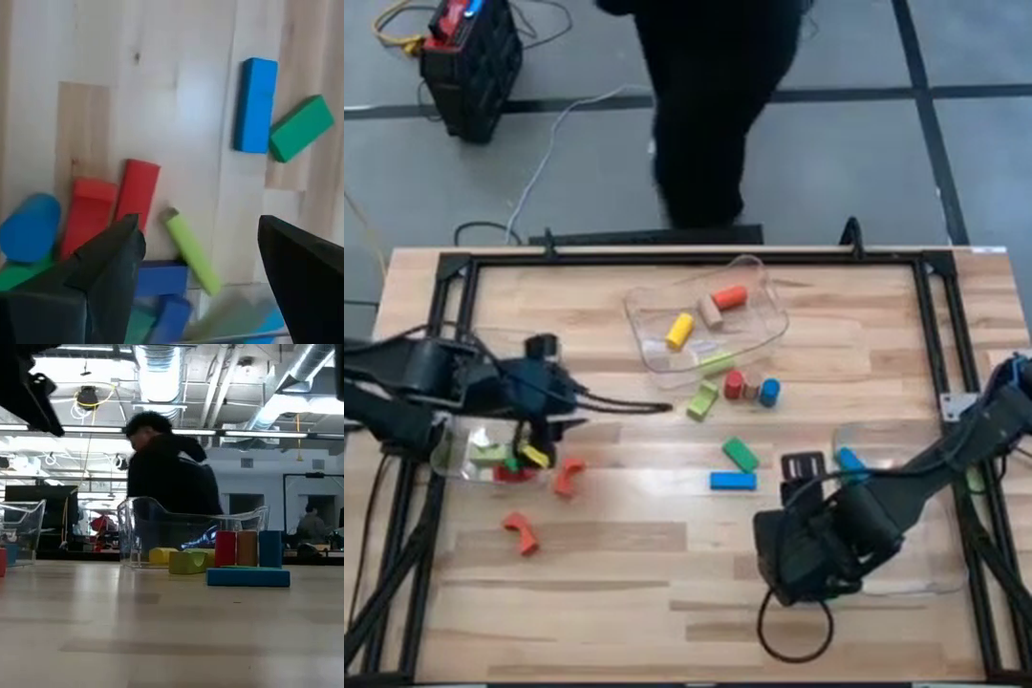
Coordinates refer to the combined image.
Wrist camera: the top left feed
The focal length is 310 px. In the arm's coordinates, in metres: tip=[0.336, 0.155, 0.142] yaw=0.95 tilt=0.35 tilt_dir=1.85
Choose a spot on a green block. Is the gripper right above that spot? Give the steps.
Green block: at (302, 128)
Where the gripper would land: (150, 184)
Gap right in the image ≈ 0.130 m
Gap up in the image ≈ 0.045 m
Image right, in the arm's axes = (cos(yaw), sin(yaw)) = (cos(0.95), sin(0.95)) = (0.582, 0.813)
Image up, in the arm's axes = (-sin(yaw), cos(yaw)) = (-0.813, 0.582)
Move = gap right * image right + gap up * image up = 0.130 * (0.582, 0.813) + 0.045 * (-0.813, 0.582) = (0.039, 0.132) m
Goal = tip + move = (0.336, 0.155) + (0.039, 0.132) = (0.375, 0.287) m
Length of the move = sqrt(0.039^2 + 0.132^2) = 0.138 m
Lined up (within 0.02 m)? 0.138 >= 0.02, so no
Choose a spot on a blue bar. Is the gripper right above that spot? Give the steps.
Blue bar: at (255, 93)
Where the gripper would land: (150, 184)
Gap right in the image ≈ 0.085 m
Gap up in the image ≈ 0.072 m
Image right, in the arm's axes = (cos(yaw), sin(yaw)) = (cos(0.95), sin(0.95)) = (0.582, 0.813)
Image up, in the arm's axes = (-sin(yaw), cos(yaw)) = (-0.813, 0.582)
Move = gap right * image right + gap up * image up = 0.085 * (0.582, 0.813) + 0.072 * (-0.813, 0.582) = (-0.009, 0.111) m
Goal = tip + move = (0.336, 0.155) + (-0.009, 0.111) = (0.327, 0.266) m
Length of the move = sqrt((-0.009)^2 + 0.111^2) = 0.111 m
Lined up (within 0.02 m)? 0.111 >= 0.02, so no
